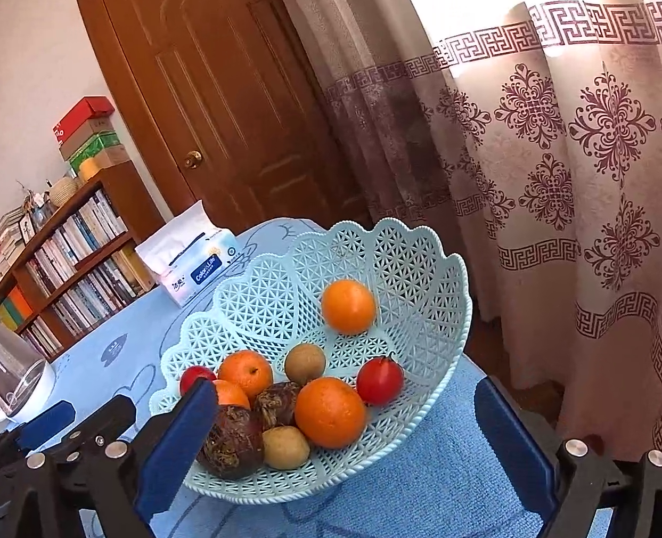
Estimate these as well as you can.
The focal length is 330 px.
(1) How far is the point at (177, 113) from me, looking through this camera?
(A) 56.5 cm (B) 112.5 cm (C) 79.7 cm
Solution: (B) 112.5 cm
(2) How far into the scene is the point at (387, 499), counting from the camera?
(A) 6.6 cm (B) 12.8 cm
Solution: (B) 12.8 cm
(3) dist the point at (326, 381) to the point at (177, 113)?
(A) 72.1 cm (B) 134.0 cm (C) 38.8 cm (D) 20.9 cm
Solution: (B) 134.0 cm
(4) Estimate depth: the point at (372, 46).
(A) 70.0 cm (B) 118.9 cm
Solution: (A) 70.0 cm
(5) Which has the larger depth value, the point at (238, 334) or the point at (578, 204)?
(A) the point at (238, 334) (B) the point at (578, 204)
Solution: (B) the point at (578, 204)
